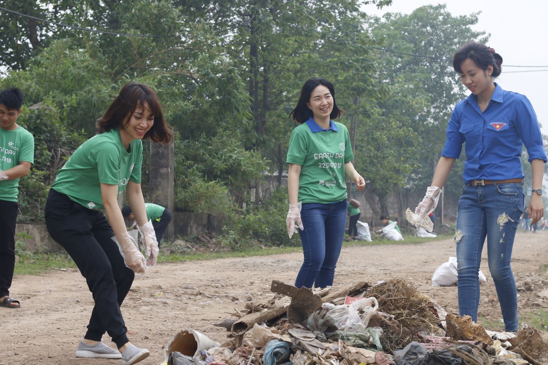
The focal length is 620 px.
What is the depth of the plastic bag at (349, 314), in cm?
362.9
